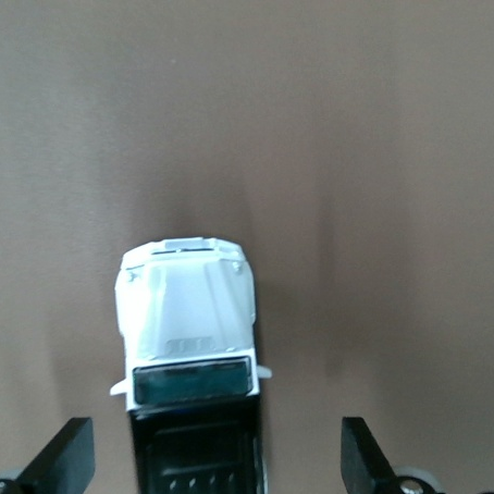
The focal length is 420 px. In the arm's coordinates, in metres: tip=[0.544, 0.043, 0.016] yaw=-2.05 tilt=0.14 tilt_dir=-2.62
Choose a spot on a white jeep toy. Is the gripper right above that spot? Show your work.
White jeep toy: pixel (193, 381)
Where the gripper would land: (218, 425)
Gap right in the picture ≈ -0.008 m
Gap up in the picture ≈ 0.027 m
Picture right, in the arm's axes = (cos(yaw), sin(yaw)) = (cos(-2.05), sin(-2.05)) = (-0.461, -0.887)
Picture up, in the arm's axes = (-sin(yaw), cos(yaw)) = (0.887, -0.461)
Move = gap right · picture right + gap up · picture up = -0.008 · (-0.461, -0.887) + 0.027 · (0.887, -0.461) = (0.028, -0.005) m
Target = tip + move = (0.544, 0.043) + (0.028, -0.005) = (0.572, 0.038) m
Distance to move = √(0.028² + (-0.005)²) = 0.028 m
Lined up (within 0.02 m)? 0.028 ≥ 0.02, so no
